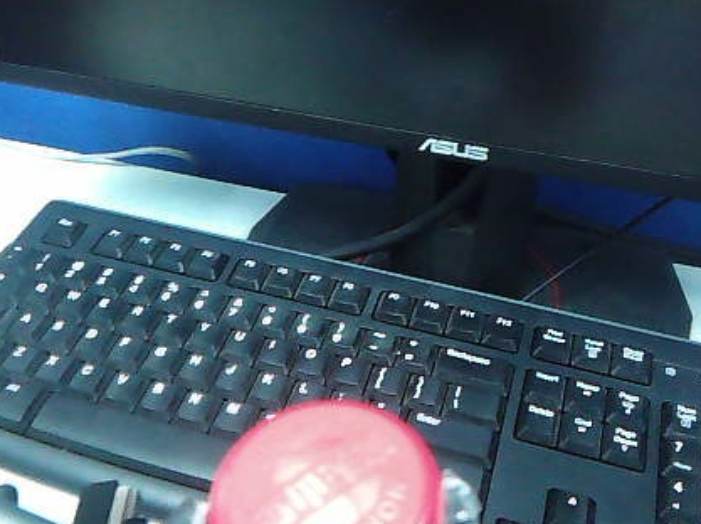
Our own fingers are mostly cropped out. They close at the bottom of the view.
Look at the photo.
### The cap seen at (328, 487) is how far from the camera? Use inches.
3.9 inches

